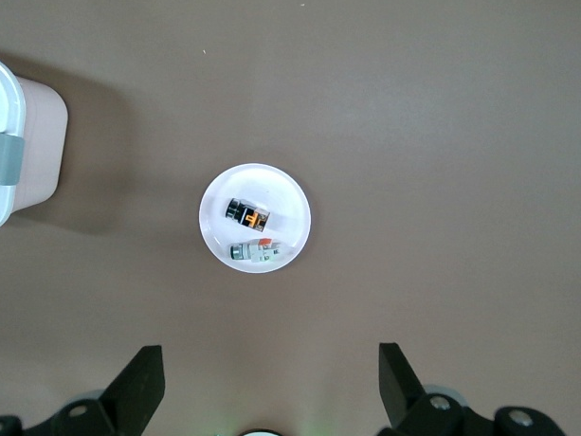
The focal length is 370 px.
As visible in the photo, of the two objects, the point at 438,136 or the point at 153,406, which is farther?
the point at 438,136

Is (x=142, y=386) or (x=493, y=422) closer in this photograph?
(x=493, y=422)

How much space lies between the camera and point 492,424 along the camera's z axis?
0.100 metres

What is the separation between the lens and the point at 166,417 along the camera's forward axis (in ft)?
2.333

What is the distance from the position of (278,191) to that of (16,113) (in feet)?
1.196

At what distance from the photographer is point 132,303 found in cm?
66.6

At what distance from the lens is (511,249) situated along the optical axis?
24.01 inches

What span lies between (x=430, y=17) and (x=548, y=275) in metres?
0.467

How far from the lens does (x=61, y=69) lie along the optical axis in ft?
1.942

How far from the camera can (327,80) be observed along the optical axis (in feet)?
1.881

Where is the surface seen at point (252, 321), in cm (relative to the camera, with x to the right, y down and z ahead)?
(-6.8, 18.7, 66.1)

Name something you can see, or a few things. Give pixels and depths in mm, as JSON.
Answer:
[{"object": "white plate", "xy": [285, 200], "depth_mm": 607}, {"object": "orange switch", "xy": [247, 215], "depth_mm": 585}, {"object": "white lidded box", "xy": [23, 145], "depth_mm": 474}]

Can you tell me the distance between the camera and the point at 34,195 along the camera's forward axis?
0.559 meters

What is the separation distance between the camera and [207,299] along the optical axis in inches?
25.87

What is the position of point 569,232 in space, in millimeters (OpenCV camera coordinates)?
(464, 24, 598)

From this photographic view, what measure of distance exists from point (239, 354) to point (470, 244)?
45.4 centimetres

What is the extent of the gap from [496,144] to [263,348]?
527 mm

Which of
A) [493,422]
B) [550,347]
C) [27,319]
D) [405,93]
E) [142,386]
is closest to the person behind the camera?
[493,422]
